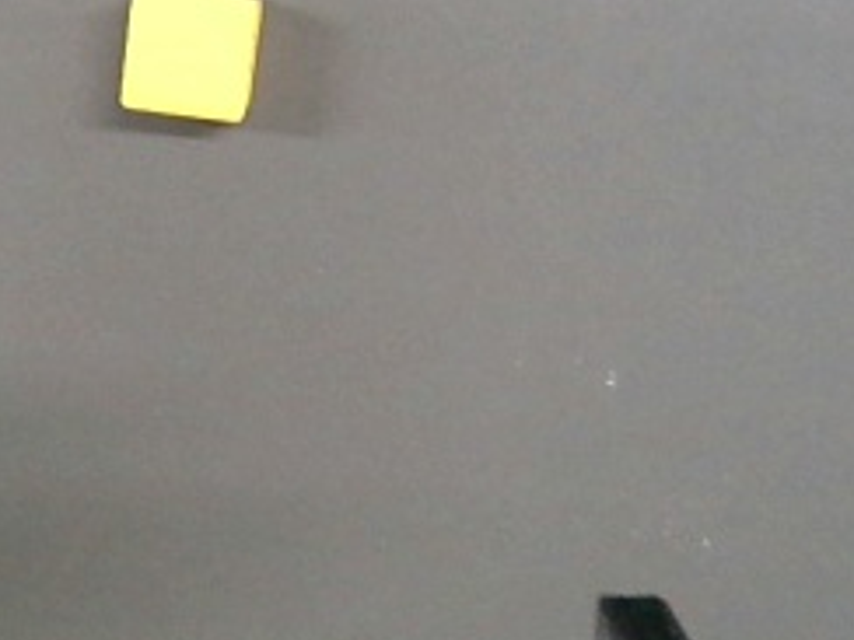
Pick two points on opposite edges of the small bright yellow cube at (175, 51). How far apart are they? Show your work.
True span ≈ 5.1 cm
Edge pixels: (128, 46), (253, 61)
Apparent span = √((253 - 128)² + (61 - 46)²) = 126 px
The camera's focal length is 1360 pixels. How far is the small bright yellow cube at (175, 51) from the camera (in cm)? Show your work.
Depth = focal length × true span / apparent span = 1360 × 5.1 / 126 = 55.0 cm
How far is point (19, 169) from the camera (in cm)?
59.9
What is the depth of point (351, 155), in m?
0.59
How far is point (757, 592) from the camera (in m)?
0.61
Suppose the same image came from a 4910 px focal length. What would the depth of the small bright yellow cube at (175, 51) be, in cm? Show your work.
Depth = focal length × true span / apparent span = 4910 × 5.1 / 126 = 198.7 cm
